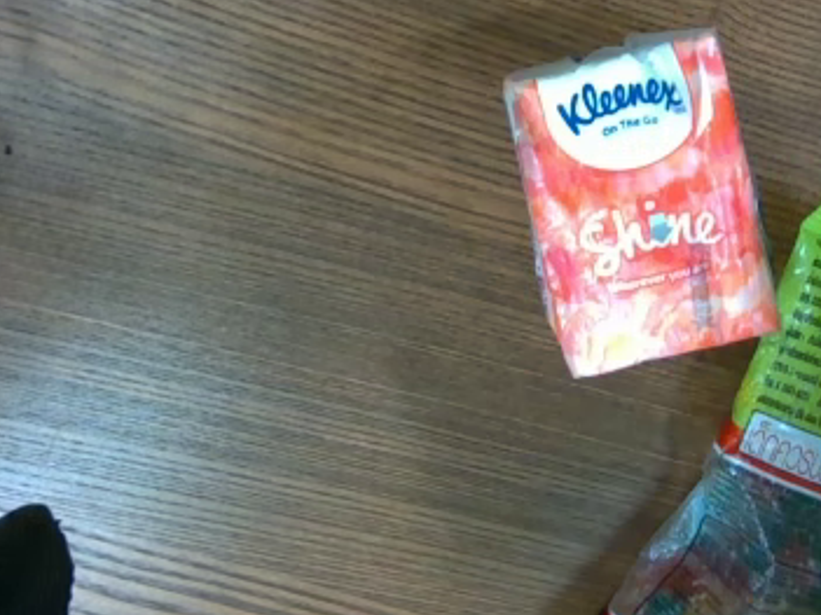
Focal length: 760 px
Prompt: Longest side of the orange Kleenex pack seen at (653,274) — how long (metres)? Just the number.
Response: 0.075

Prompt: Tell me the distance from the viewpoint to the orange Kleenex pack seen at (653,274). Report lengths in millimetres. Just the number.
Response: 180

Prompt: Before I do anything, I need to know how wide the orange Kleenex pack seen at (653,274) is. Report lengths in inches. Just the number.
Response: 2.0

